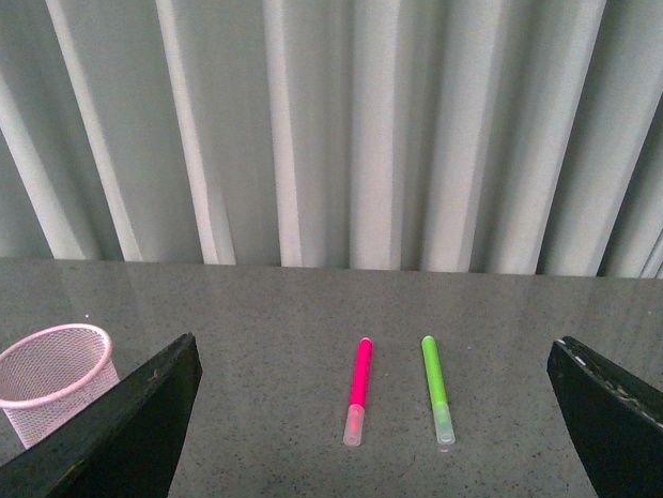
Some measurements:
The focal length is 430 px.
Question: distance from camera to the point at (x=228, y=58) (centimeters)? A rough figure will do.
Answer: 55 centimeters

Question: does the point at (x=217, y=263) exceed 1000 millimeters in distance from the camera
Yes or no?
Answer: no

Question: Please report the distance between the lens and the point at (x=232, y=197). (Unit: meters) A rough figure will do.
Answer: 0.63 meters

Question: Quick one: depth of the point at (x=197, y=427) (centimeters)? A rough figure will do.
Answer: 40 centimeters

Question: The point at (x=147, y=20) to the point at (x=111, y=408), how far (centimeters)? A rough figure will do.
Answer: 59 centimeters

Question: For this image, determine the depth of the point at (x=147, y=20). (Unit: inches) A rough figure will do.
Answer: 21 inches

